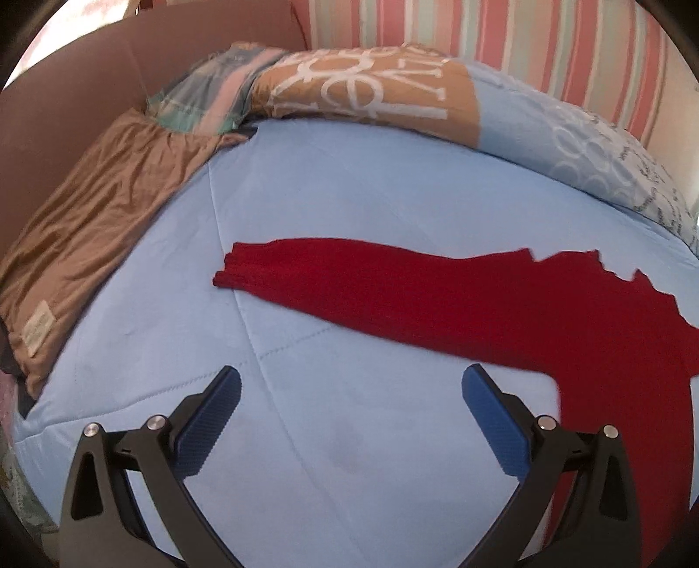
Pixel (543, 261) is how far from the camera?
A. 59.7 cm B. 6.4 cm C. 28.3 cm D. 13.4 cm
C
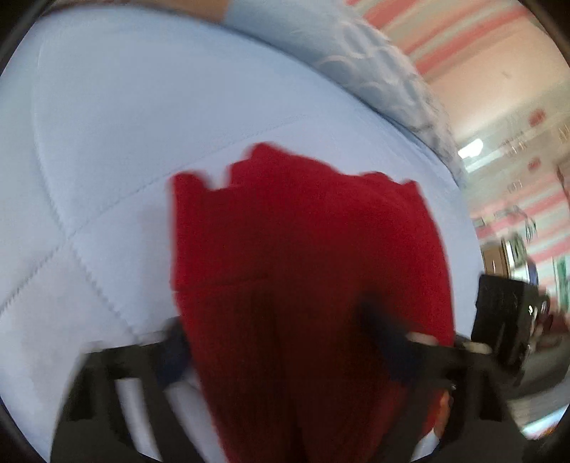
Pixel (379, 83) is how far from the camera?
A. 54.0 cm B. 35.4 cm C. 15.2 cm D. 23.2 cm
B
